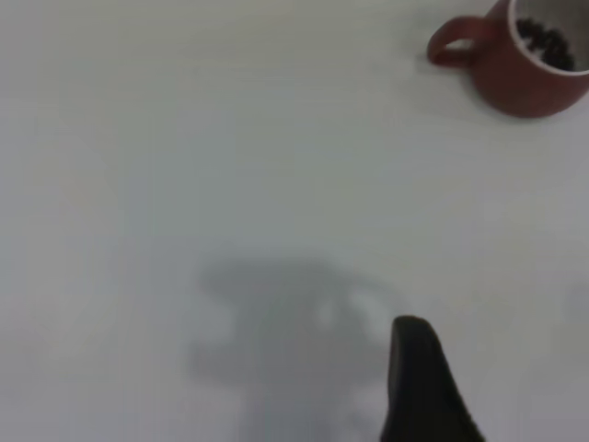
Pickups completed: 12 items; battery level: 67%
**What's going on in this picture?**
A camera looks down at a pale, mostly empty surface with a reddish-brown mug in the top right corner and a black gripper tip at the bottom.

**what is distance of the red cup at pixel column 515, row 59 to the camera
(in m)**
About 0.364 m

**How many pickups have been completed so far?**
12 items

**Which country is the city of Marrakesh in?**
Morocco

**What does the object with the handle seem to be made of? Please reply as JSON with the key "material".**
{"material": "ceramic"}

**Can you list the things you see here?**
A mug with something dark inside, a pale tabletop, and a black gripper finger at the bottom edge.

